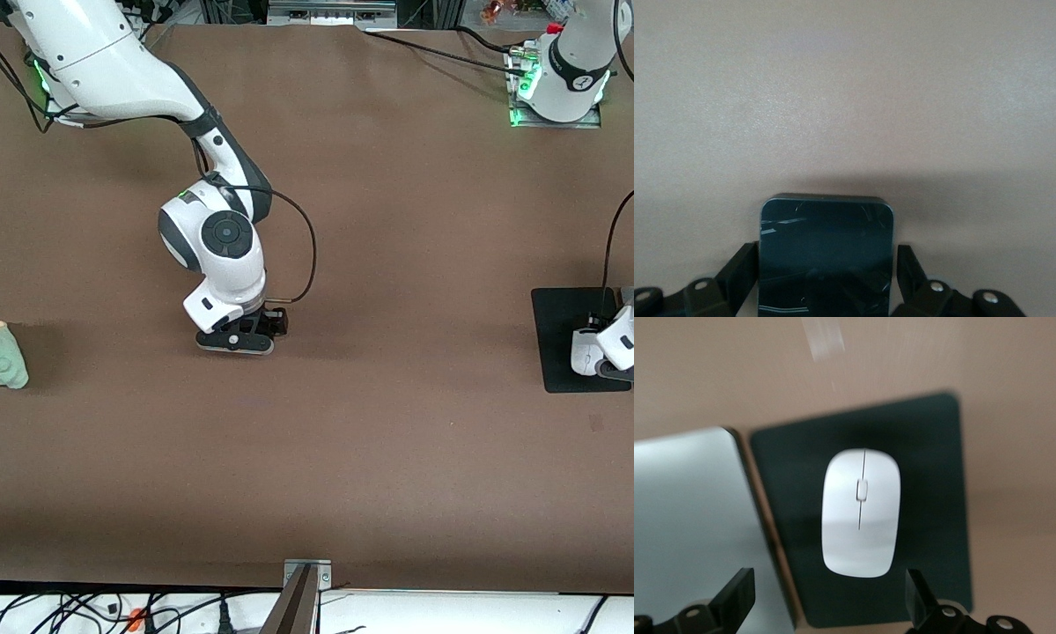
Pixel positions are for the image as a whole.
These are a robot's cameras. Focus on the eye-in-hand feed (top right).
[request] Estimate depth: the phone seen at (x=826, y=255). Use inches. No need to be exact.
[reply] 6
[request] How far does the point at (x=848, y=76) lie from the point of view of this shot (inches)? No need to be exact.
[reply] 6
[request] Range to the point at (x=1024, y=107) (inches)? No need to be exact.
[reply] 6
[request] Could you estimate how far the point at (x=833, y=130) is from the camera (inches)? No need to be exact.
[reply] 6
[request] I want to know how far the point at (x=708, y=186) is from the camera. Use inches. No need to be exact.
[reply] 6
